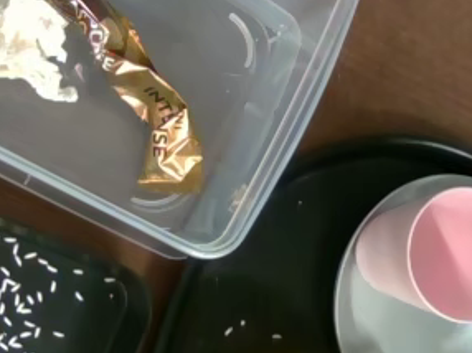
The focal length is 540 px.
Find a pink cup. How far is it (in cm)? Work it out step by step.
Pixel: (439, 246)
Opposite edges: (421, 307), (468, 189)
Size in the image = √((468 − 421)² + (307 − 189)²) = 127 px
Real size ≈ 7.5 cm
Depth = focal length × real size ÷ size in the image = 540 × 7.5 ÷ 127 = 31.9 cm
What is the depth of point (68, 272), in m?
0.330
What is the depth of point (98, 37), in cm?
28.4
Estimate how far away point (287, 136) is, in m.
0.268
